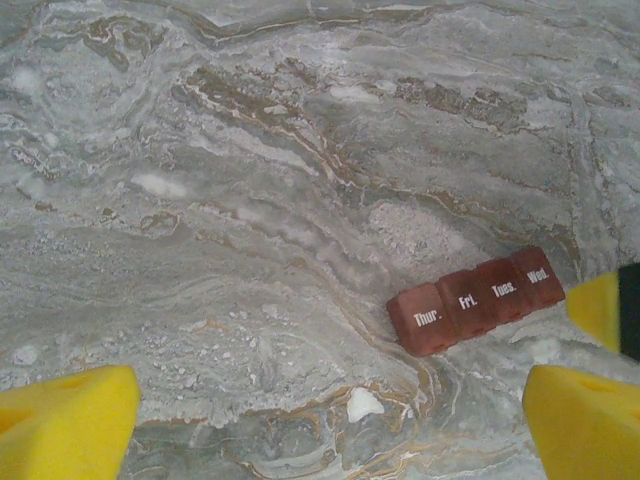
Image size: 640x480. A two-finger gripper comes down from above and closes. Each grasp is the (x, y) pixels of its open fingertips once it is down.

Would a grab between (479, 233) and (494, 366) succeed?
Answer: Yes

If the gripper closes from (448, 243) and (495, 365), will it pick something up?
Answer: Yes

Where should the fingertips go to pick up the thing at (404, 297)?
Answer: [[452, 257], [492, 348]]

